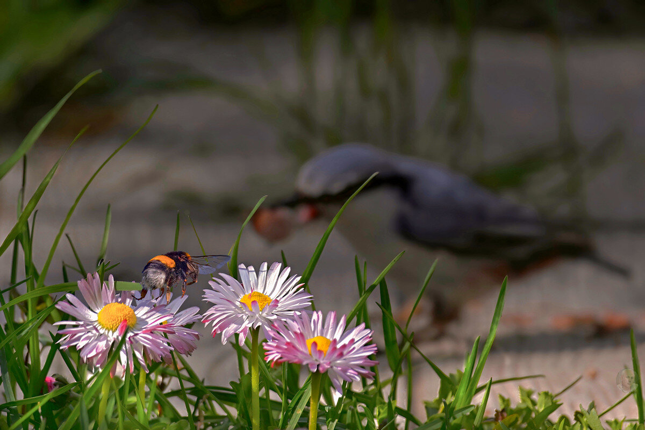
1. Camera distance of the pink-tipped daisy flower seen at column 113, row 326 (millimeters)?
180 mm.
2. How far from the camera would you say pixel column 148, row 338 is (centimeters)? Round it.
18 cm.
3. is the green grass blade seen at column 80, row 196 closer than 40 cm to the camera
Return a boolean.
True
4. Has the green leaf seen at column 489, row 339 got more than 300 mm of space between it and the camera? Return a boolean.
False
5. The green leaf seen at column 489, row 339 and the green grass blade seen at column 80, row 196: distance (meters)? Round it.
0.11 m.
